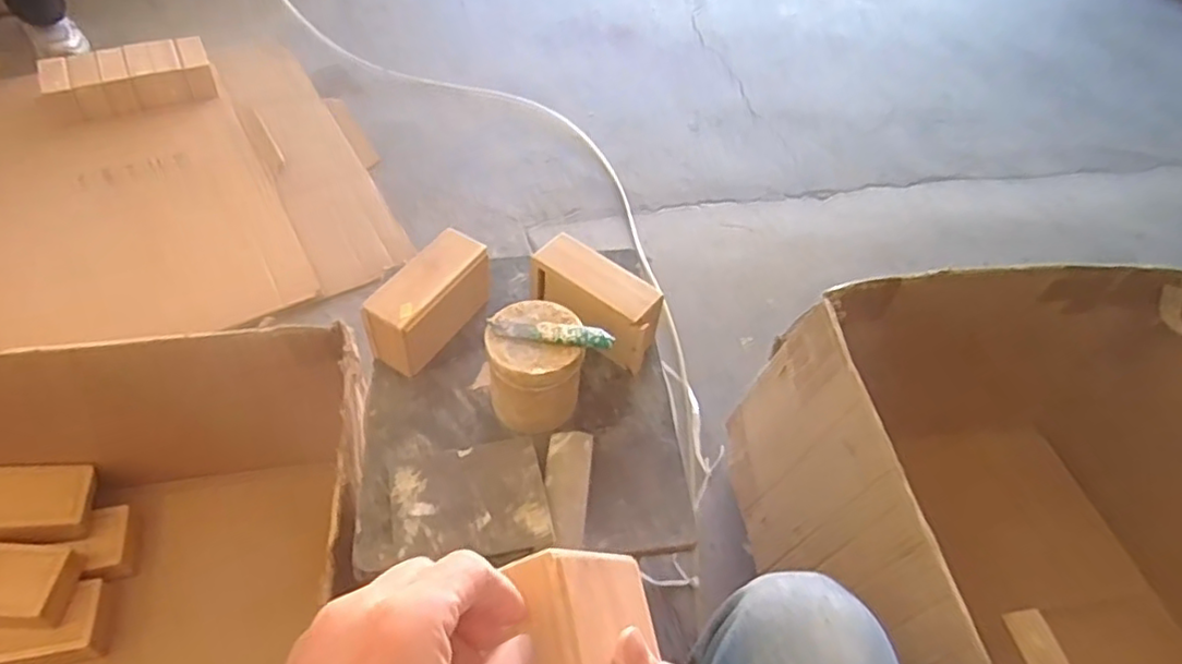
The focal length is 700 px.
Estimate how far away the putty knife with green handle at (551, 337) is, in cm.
58.3
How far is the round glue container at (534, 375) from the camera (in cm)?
61.4
